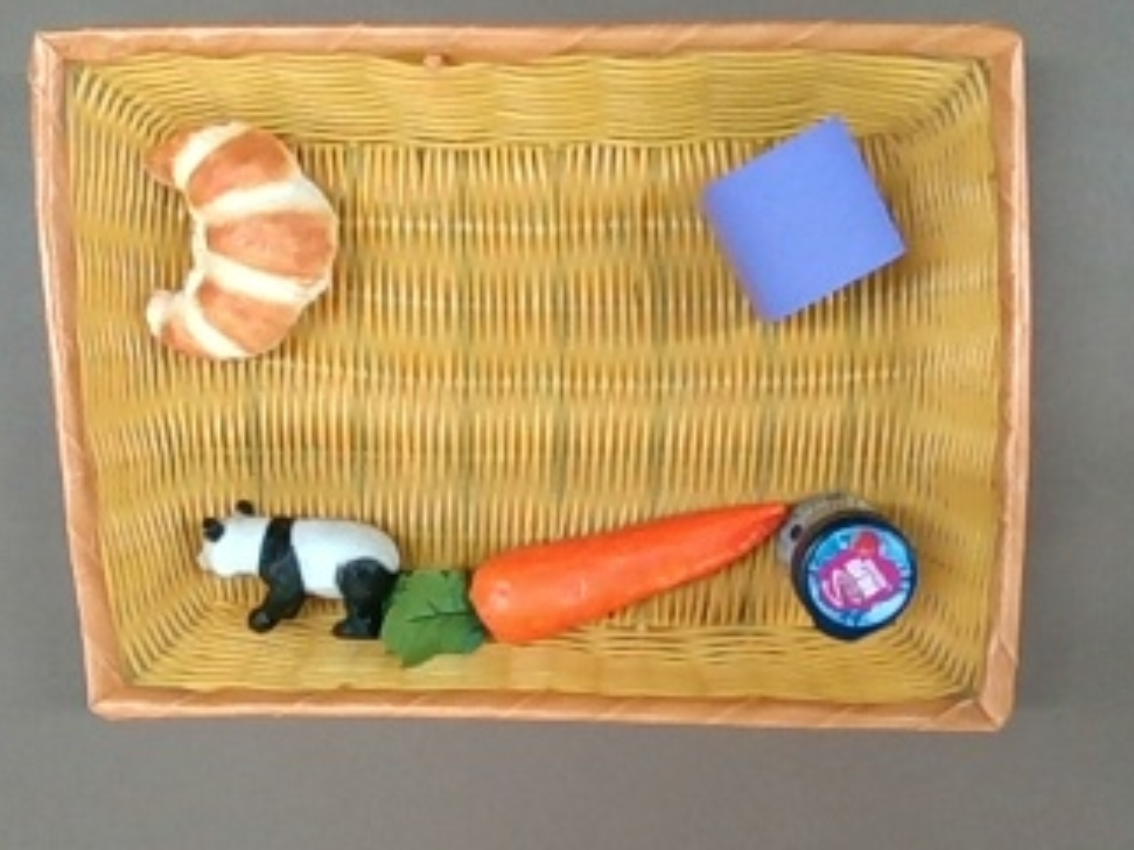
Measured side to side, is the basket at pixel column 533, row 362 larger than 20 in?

nope

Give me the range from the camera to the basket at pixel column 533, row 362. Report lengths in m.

0.610 m

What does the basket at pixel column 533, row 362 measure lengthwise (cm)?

39.8 cm

